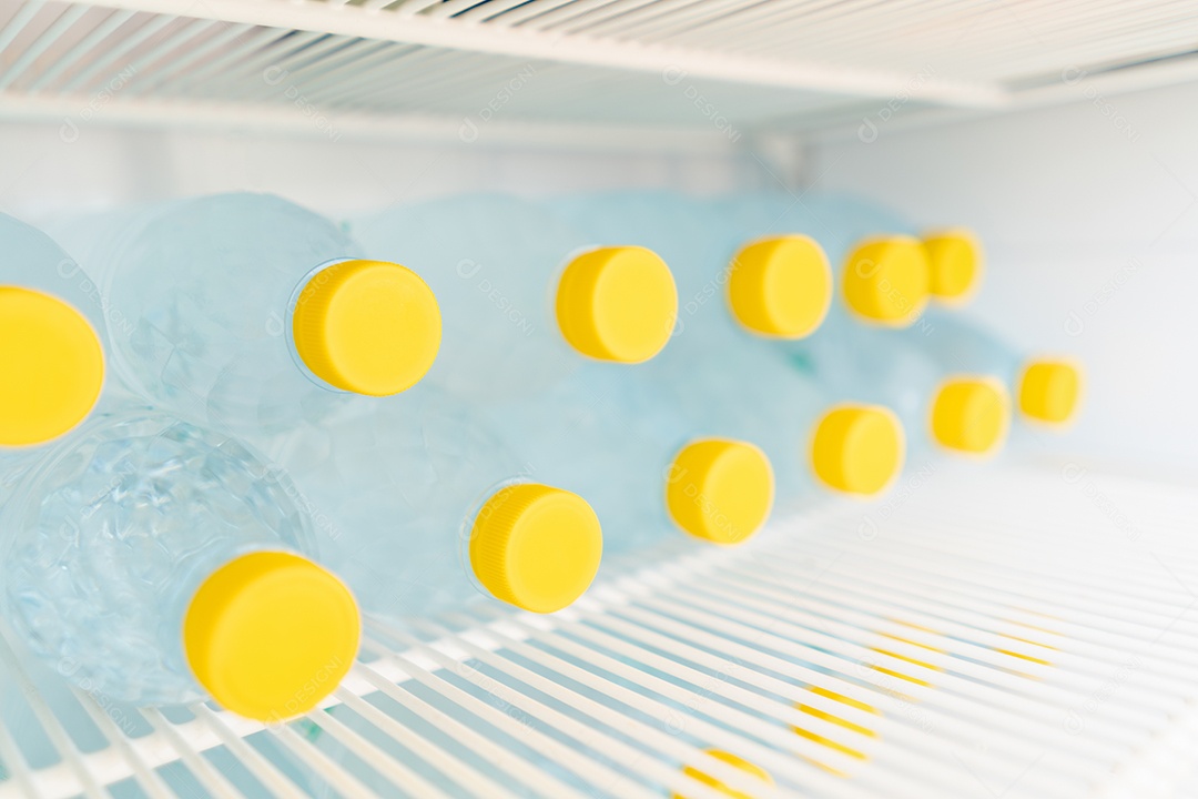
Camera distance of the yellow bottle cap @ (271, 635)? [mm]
207mm
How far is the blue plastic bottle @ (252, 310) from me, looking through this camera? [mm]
259mm
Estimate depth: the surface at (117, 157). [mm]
323mm
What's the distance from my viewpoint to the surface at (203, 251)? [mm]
269mm
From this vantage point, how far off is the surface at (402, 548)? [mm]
284mm
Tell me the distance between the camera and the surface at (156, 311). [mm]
263mm
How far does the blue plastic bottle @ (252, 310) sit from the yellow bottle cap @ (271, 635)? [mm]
80mm
